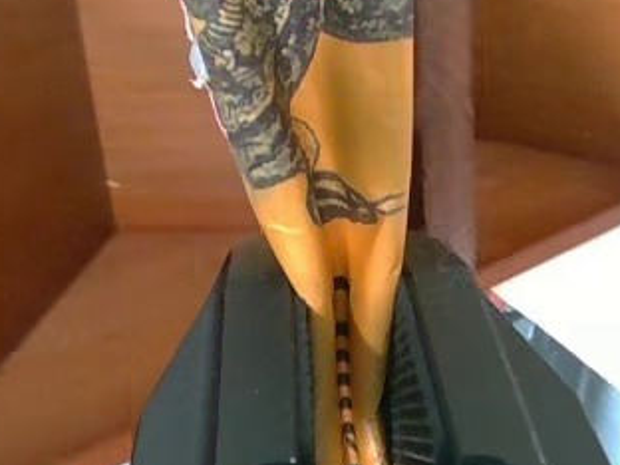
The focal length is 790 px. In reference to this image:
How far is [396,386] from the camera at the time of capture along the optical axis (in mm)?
77

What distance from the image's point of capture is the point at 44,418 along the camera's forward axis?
230mm

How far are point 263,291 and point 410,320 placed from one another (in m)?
0.014

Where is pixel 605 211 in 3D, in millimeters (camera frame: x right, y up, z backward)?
(109, 8, -297)

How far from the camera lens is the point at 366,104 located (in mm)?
71

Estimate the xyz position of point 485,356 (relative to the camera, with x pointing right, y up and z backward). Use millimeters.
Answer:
(15, -11, -71)

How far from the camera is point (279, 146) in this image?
0.071m

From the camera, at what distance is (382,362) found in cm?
8.0

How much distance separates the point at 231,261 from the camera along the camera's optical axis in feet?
0.268

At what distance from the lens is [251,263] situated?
0.080m

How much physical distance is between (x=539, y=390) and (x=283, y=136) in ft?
0.104

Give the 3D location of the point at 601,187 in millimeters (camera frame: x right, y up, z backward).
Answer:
(114, 18, -313)

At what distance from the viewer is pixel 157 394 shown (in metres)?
0.068

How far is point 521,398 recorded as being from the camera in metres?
0.069

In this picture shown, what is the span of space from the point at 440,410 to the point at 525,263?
0.715 ft

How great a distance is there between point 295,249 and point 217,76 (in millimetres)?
18
